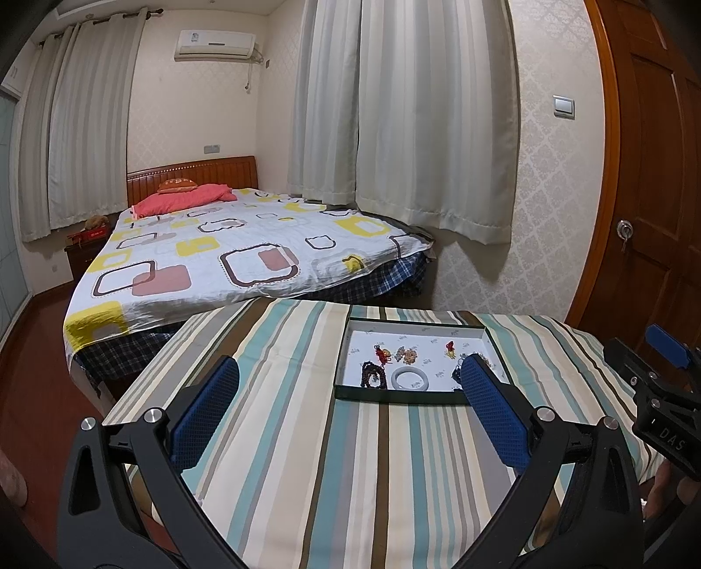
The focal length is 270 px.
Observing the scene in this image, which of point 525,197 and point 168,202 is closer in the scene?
point 525,197

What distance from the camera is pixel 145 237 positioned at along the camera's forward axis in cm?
107.3

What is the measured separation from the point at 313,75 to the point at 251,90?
1.36 m

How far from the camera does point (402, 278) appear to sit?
1.08 meters

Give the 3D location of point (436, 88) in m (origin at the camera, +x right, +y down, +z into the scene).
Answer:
(0.365, -0.833, 0.893)

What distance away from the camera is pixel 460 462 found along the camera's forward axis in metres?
0.30

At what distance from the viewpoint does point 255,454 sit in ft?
1.01

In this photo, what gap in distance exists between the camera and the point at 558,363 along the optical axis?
47.9 cm

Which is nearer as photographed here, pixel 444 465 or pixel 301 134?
pixel 444 465

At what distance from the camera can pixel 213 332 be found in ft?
1.85

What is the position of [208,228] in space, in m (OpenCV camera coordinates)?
(-0.704, -0.270, 1.188)

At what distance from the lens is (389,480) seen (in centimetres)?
28.7

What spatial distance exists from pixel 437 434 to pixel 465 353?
0.750 ft

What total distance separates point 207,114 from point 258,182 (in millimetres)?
972

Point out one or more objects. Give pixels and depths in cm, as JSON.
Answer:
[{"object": "striped tablecloth", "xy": [332, 459], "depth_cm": 31.8}, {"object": "shallow dark tray", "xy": [396, 397], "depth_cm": 41.0}, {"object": "bed", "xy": [246, 258], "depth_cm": 86.5}]

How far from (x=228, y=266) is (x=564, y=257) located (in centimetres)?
120.5

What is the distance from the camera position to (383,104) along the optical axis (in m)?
1.09
